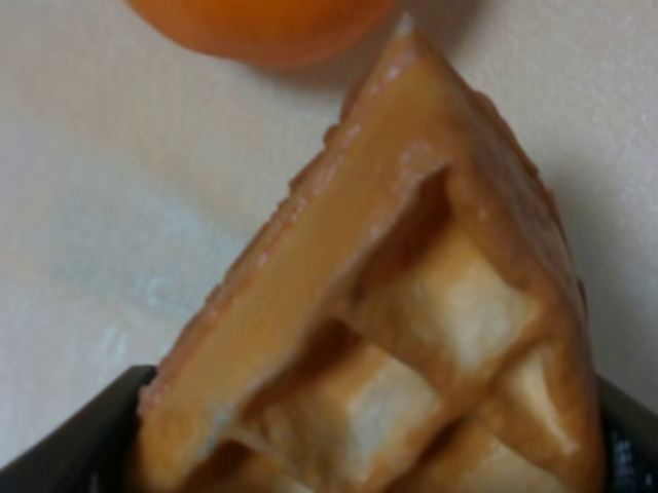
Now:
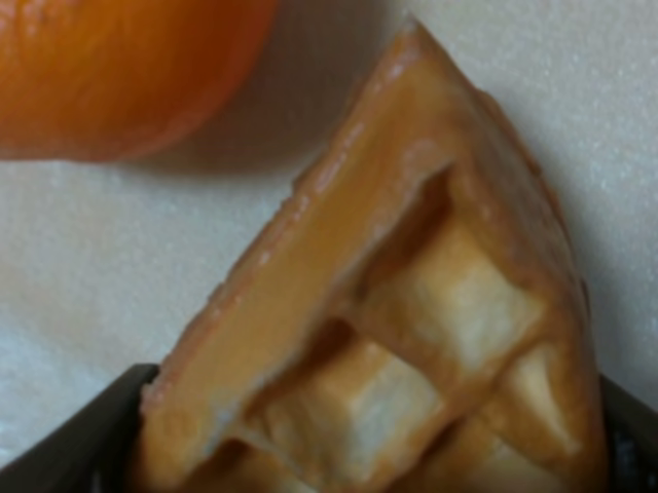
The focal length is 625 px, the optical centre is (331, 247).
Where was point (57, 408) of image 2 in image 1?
[208, 264]
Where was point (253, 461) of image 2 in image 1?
moved
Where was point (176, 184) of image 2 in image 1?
[315, 97]
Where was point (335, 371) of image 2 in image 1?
moved
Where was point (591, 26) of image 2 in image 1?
out of view
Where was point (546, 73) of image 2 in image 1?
[606, 28]
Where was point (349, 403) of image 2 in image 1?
moved
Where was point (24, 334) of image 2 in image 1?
[190, 205]
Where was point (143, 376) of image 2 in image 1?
on the gripper
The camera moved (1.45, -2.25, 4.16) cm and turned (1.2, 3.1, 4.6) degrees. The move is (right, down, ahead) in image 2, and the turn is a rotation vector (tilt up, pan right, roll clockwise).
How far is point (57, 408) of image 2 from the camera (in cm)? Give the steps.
Same point in image 1: (208, 264)
Lens distortion: small
With the camera's turn undone = (208, 264) rotated by (-1.2, -3.1, -4.6) degrees = (175, 289)
Parallax in y = 289 − 408 = -119 px
Pixels from centre = 289 − 247 = 42 px
Depth = (focal length × move down − pixels from centre × move ahead) / parallax = (625 × (-2.25) − 42 × 4.16) / (-119) = (-1406.25 − 174.72) / (-119) = -1580.97 / (-119) = 13.3 cm
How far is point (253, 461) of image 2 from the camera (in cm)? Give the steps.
Same point in image 1: it moved, so can't triangulate
Estimated depth ≈ 8.0 cm
